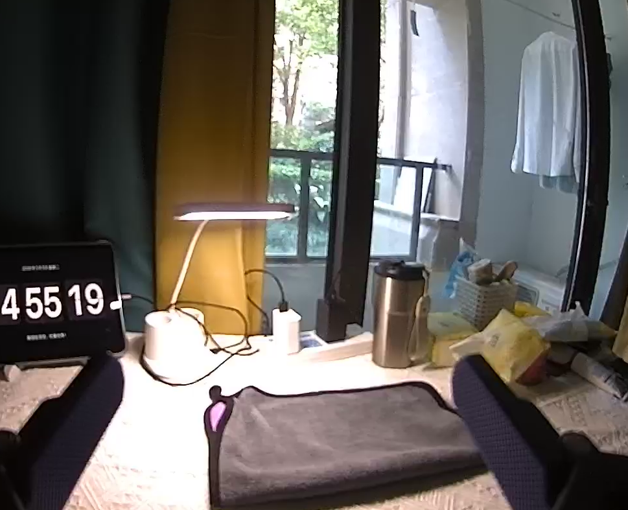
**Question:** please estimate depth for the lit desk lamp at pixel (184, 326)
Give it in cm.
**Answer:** It's roughly 55.3cm from the lens.

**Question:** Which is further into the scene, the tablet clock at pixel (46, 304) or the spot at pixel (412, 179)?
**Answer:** The spot at pixel (412, 179) is the more distant one.

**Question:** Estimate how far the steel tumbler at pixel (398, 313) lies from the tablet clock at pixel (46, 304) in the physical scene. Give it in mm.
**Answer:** Close to 523mm.

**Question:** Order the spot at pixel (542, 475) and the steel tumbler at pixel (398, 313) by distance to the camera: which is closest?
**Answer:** The closer one is the spot at pixel (542, 475).

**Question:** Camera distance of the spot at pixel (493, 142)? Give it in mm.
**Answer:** 2303mm or so.

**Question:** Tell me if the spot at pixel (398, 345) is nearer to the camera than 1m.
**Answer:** yes

